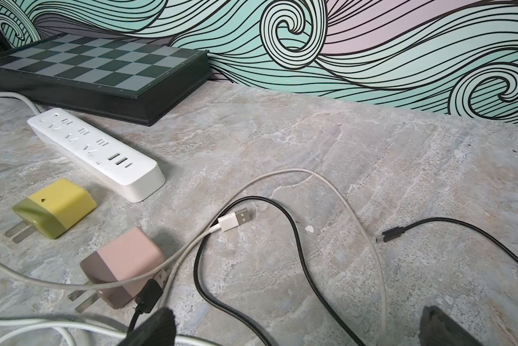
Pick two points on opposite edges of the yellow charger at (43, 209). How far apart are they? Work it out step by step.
Actual size ≈ 4.6 cm
Opposite edges: (33, 194), (61, 234)
Apparent size = √((61 - 33)² + (234 - 194)²) = 49 px
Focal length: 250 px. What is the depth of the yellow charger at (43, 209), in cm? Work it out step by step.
Depth = focal length · actual size / apparent size = 250 · 4.6 / 49 = 23.5 cm
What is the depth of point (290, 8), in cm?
39.4
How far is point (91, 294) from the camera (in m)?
0.196
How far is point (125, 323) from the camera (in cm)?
18.3
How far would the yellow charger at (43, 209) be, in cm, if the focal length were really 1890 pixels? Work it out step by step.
Depth = focal length · actual size / apparent size = 1890 · 4.6 / 49 = 177.4 cm
